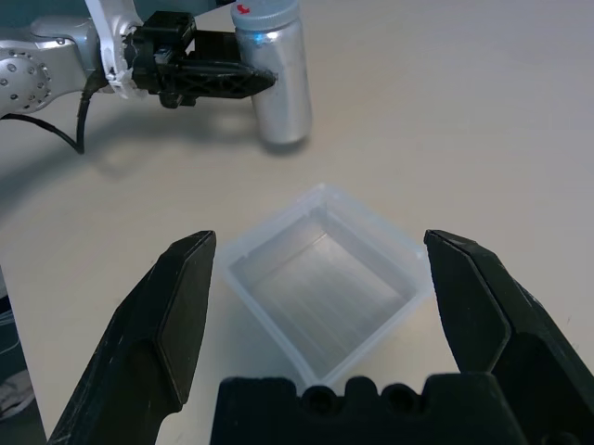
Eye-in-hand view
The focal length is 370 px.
Work out how far the box at (321,293) is from the camera's viewpoint.
26 cm
I need to know: is point (361,283) over 10 cm from the camera? Write 1 for yes and 0 for no.
1
Relative to the camera, is point (131,135) farther off than point (249,349)? Write 1 for yes and 0 for no.
1
How far is point (161,323) from me, looking through this camera?
8 cm
which is deeper point (455,87) or point (238,57)
Point (455,87)
